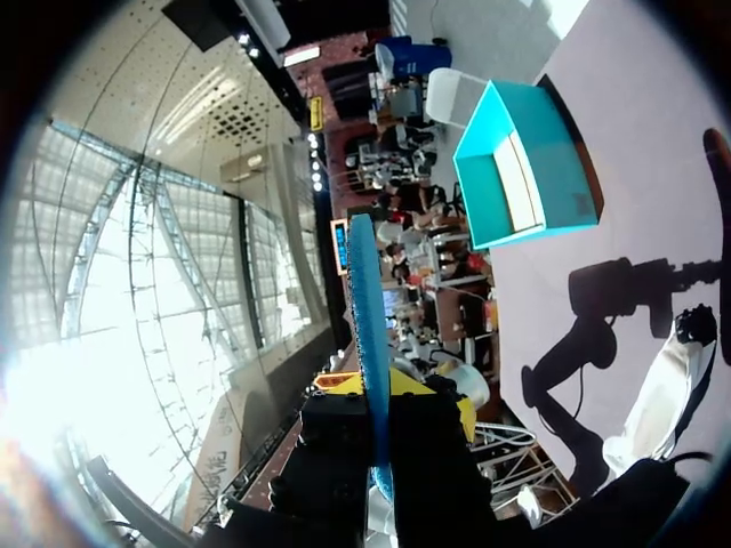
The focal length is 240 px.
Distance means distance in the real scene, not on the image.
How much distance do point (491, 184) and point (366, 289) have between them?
2.360 feet

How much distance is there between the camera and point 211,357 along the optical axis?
375.7 centimetres

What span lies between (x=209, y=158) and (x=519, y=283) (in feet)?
21.482

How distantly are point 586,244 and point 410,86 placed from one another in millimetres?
3807

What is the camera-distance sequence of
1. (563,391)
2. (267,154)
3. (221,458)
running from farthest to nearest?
(267,154), (221,458), (563,391)

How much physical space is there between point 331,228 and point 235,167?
344.8 cm

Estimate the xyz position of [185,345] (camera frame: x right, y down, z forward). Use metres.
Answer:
(-3.653, 1.201, 3.266)

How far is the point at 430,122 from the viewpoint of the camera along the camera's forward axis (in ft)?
10.675

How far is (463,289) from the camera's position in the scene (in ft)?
8.524

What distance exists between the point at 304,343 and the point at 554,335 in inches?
265.57

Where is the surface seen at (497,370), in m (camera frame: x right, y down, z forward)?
(1.474, 1.140, 2.665)

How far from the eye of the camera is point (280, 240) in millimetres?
6215

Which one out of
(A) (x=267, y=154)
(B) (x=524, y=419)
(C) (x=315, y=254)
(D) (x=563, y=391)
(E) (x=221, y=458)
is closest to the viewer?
(D) (x=563, y=391)

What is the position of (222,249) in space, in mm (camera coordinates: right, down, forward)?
(-3718, -735, 4700)

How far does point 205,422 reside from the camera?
2.910 m

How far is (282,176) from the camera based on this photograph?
570.1cm

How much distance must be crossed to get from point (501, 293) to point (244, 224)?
20.476 feet

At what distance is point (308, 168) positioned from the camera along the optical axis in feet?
20.033

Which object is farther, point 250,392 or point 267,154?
point 267,154

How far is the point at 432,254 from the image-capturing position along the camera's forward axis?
2594 millimetres

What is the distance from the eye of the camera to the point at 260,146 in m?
4.917

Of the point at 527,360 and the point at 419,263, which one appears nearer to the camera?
the point at 527,360

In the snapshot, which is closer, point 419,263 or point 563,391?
point 563,391
